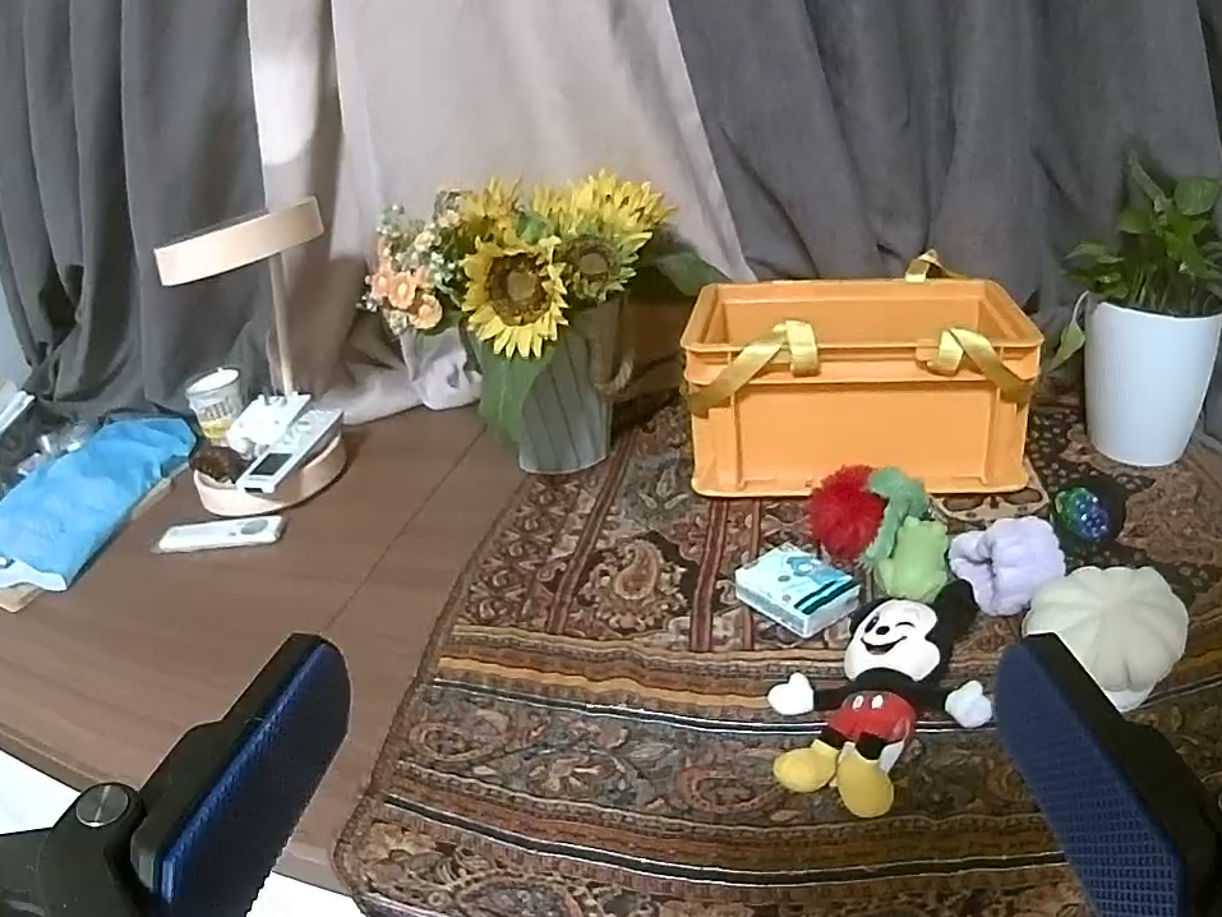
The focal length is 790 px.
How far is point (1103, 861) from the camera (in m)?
0.071
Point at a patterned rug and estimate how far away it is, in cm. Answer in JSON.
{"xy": [570, 842], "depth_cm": 36.2}
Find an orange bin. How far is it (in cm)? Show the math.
Position in the image: (805, 381)
Edge pixels: (685, 390), (1034, 384)
Apparent span = √((1034 - 685)² + (390 - 384)²) = 349 px
Real span ≈ 27.8 cm
Depth = focal length × real span / apparent span = 790 × 27.8 / 349 = 62.9 cm
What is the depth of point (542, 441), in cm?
71.7
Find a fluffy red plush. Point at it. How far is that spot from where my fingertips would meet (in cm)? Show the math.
Where the fingertips would meet: pixel (670, 619), depth ≈ 13.1 cm
Fluffy red plush: pixel (847, 514), depth ≈ 56.0 cm
Forward = object depth - fingertip depth = 56.0 - 13.1 = 42.9 cm
Right of the fingertips ≈ 12.8 cm
Down from the fingertips ≈ 3.7 cm
Distance = √(forward² + right² + down²) = √(42.9² + 12.8² + 3.7²) = 44.9 cm
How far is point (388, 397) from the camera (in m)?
0.911
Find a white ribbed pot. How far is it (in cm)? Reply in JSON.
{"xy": [1144, 363], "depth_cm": 59.8}
